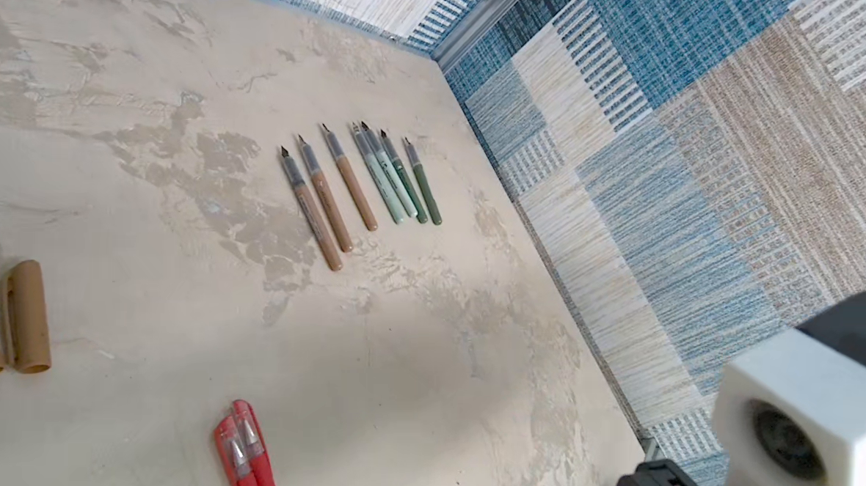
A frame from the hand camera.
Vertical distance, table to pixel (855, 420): 0.304 m
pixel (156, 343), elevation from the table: 0.000 m
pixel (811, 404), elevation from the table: 0.299 m
